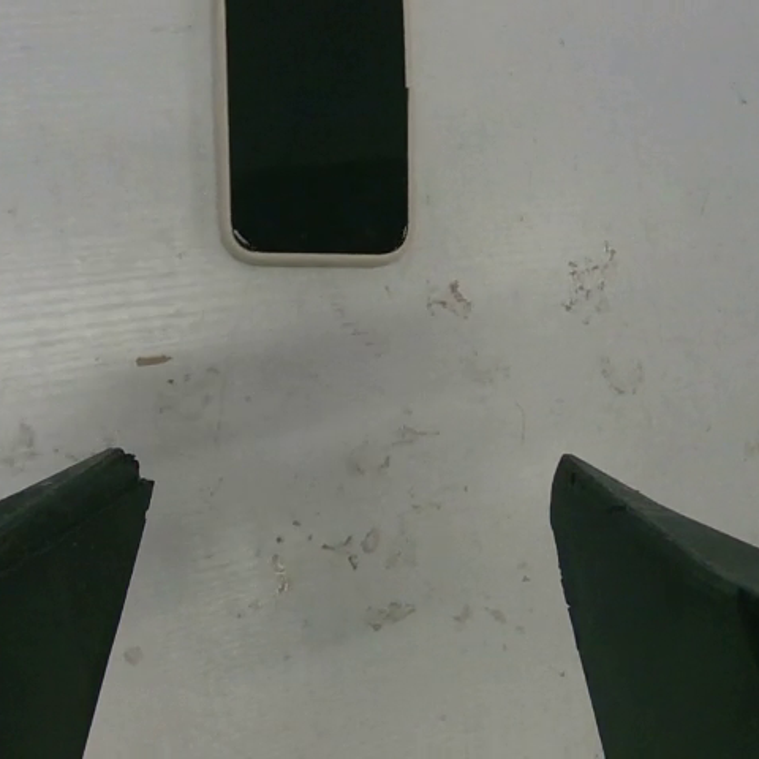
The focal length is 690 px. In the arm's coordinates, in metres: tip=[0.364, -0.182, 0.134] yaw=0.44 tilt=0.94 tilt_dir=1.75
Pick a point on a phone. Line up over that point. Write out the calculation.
Phone: at (315, 90)
Spot straight below the gripper: (251, 434)
Offset right in the picture ~ 0.020 m
Offset up in the picture ~ 0.129 m
Picture right, in the arm's axes = (cos(yaw), sin(yaw)) = (cos(0.44), sin(0.44)) = (0.905, 0.426)
Picture up, in the arm's axes = (-sin(yaw), cos(yaw)) = (-0.426, 0.905)
Move = offset right * picture right + offset up * picture up = 0.020 * (0.905, 0.426) + 0.129 * (-0.426, 0.905) = (-0.037, 0.125) m
Target = tip + move = (0.364, -0.182) + (-0.037, 0.125) = (0.327, -0.057) m
Length of the move = sqrt((-0.037)**2 + 0.125**2) = 0.130 m
Lined up already (within 0.02 m)? 0.130 >= 0.02, so no
